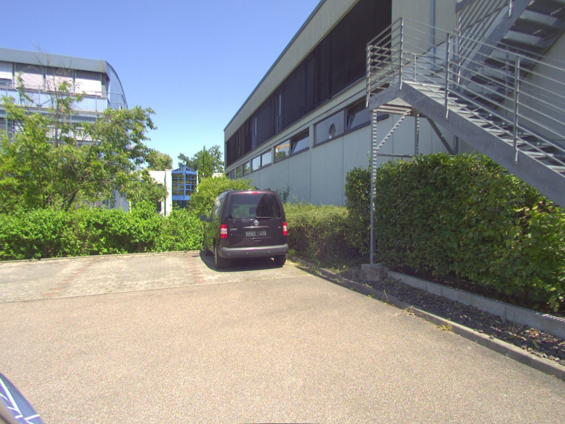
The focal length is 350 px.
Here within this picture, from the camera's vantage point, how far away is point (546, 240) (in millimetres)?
3618

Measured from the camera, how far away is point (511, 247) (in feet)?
13.3

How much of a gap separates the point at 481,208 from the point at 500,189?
1.38ft

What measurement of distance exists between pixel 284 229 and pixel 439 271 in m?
3.44

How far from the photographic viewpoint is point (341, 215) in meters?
8.60

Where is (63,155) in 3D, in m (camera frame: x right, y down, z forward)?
(-6.89, -1.71, 11.08)

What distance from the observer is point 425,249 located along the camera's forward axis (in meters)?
5.26

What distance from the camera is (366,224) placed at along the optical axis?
7012 millimetres

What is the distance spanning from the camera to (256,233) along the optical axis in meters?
8.01

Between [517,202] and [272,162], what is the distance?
56.5 feet

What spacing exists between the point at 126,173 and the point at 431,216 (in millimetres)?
12010

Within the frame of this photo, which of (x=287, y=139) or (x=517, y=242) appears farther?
(x=287, y=139)

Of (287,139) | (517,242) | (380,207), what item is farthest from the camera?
(287,139)

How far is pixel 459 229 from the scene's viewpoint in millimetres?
4654

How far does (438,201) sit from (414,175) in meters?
0.65

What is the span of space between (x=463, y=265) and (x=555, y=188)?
167cm

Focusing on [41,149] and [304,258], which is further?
[41,149]

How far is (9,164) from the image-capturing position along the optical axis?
1106 centimetres

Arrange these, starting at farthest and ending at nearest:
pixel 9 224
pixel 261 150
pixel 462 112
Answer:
1. pixel 261 150
2. pixel 9 224
3. pixel 462 112

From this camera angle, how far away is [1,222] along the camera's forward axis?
33.1 ft

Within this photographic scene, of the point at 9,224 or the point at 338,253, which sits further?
the point at 9,224

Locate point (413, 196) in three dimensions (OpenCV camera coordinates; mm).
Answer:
(2020, -235, 5423)

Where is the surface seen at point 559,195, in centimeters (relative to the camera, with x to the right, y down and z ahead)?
(275, -16, 350)
